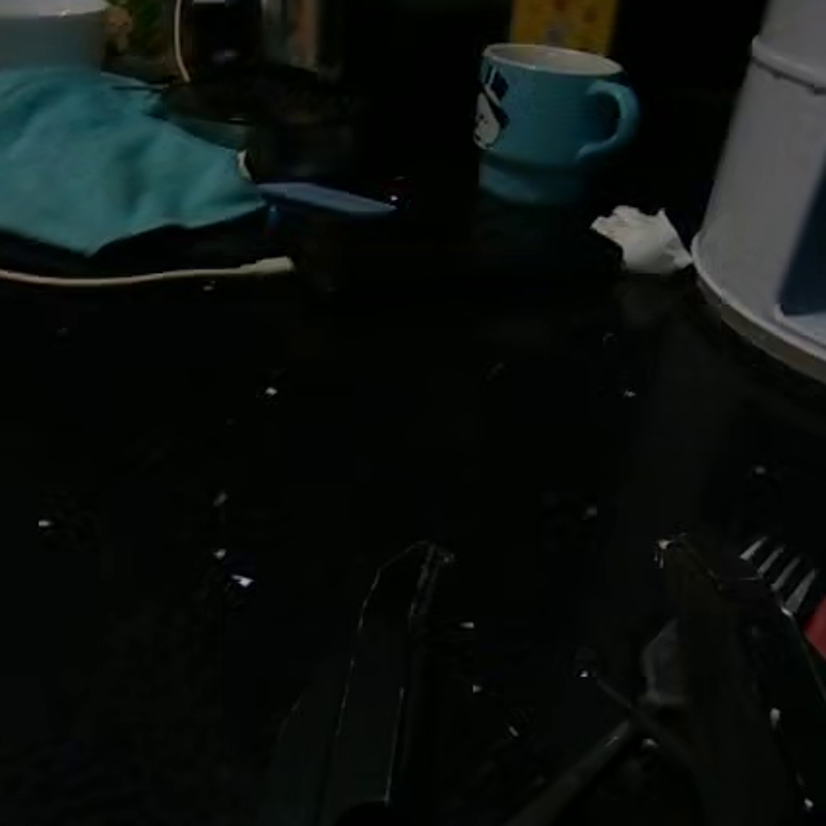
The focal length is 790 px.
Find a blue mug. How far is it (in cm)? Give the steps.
Location: (553, 111)
Opposite edges: (476, 124), (636, 124)
Size in the image = 636 − 476 = 160 px
Actual size ≈ 9.9 cm
Distance from the camera = focal length × actual size ÷ size in the image = 790 × 9.9 ÷ 160 = 48.9 cm
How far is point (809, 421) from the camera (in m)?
0.35
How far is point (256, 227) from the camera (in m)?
0.43
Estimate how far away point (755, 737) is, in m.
0.07
